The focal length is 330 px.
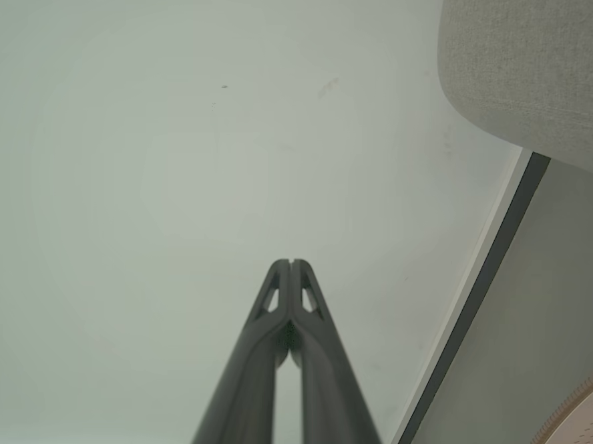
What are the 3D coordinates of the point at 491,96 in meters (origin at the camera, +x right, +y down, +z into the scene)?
(0.174, -0.113, 0.296)

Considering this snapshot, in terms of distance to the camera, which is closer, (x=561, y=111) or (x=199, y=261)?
(x=561, y=111)

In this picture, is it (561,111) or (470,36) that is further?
(470,36)

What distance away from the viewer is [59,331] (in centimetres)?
70.5

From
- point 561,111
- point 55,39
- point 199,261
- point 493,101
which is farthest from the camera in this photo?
point 199,261

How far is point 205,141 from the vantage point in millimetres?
557

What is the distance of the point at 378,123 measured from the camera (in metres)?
0.560

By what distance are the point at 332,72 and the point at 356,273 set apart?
38.7cm

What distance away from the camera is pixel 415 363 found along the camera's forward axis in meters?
0.812

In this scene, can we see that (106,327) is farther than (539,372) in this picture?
Yes

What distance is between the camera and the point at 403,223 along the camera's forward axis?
64.2 cm

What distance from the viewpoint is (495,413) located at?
2.120 ft

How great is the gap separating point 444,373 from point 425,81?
71.7 centimetres

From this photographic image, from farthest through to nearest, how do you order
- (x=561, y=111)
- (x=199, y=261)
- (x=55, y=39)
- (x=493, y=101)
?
(x=199, y=261) > (x=55, y=39) > (x=493, y=101) > (x=561, y=111)

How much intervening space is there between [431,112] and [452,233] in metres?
0.249

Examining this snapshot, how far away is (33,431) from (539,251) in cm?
135.9

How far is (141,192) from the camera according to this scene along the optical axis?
58.7cm

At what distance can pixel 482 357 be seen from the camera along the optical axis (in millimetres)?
710

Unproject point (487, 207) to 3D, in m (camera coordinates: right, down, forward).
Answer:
(0.374, -0.028, 0.640)

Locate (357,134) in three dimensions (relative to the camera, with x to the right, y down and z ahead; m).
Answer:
(0.102, -0.149, 0.567)

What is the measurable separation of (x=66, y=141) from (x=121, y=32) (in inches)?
7.92

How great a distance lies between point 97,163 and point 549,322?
845 millimetres

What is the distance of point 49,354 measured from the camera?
2.397ft
